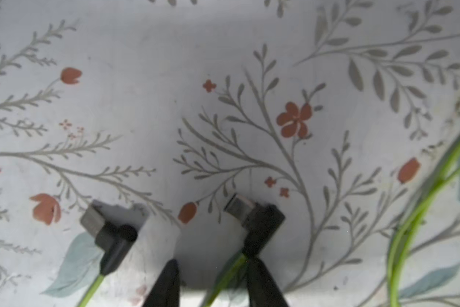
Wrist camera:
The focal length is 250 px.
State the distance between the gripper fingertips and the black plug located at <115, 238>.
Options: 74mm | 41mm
41mm
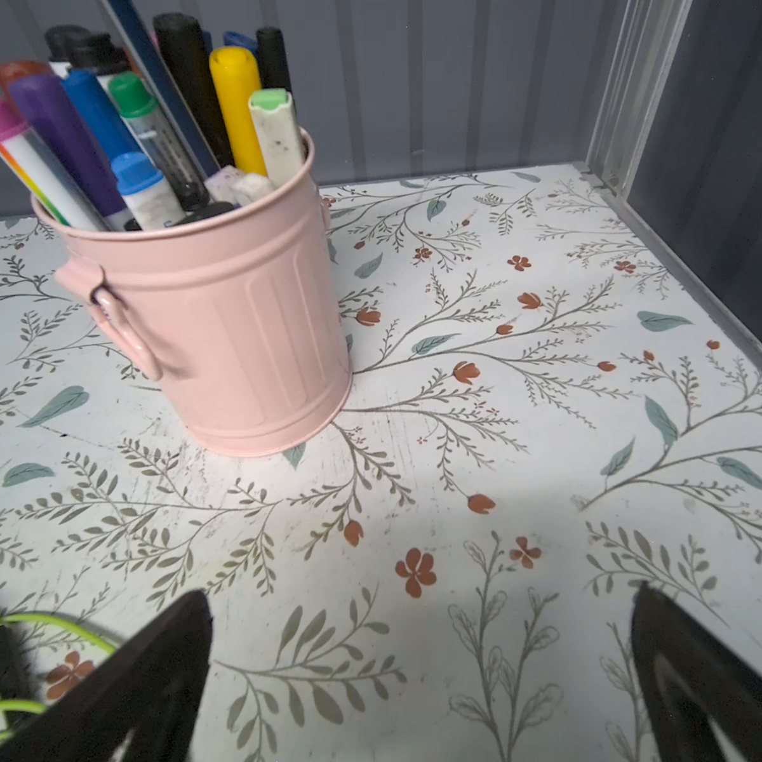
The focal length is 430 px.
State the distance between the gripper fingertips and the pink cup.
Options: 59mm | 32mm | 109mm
109mm
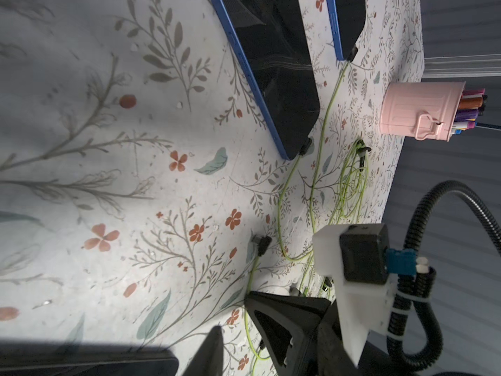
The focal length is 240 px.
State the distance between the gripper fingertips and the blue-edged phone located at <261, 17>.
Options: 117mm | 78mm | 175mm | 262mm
175mm
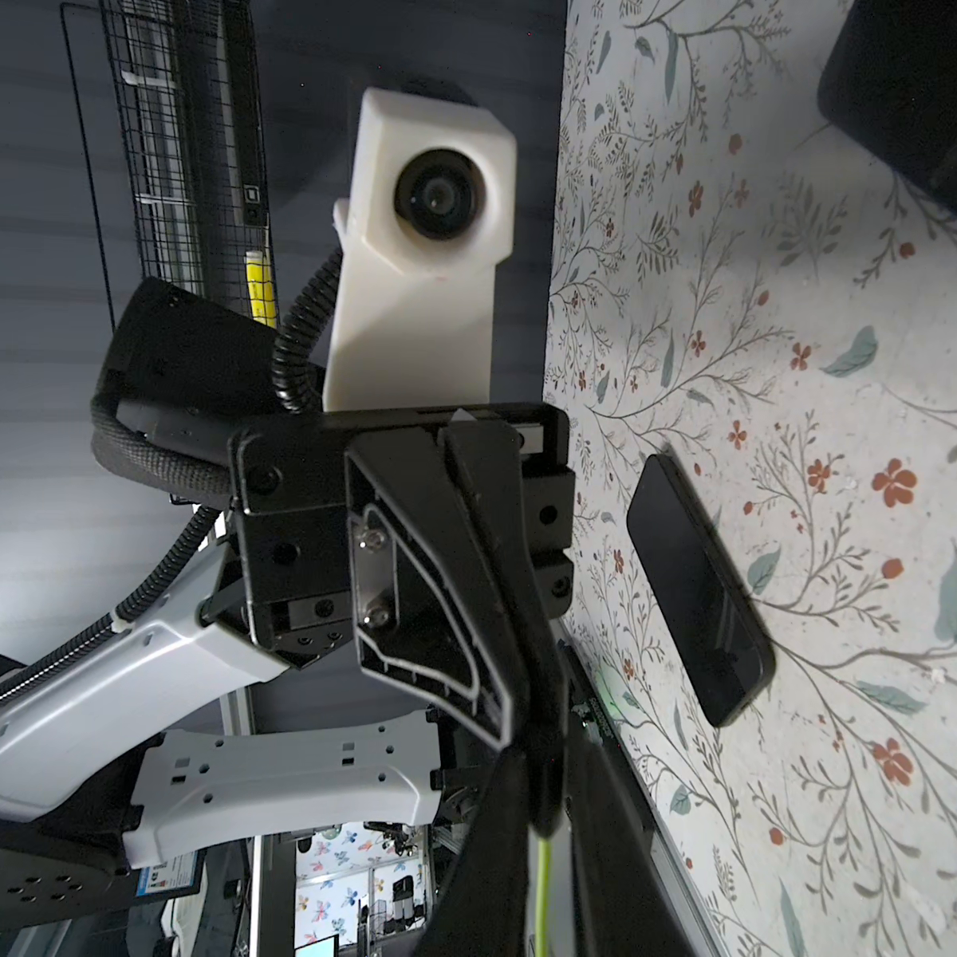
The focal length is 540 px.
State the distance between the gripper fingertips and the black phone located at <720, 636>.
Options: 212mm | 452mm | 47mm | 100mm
212mm
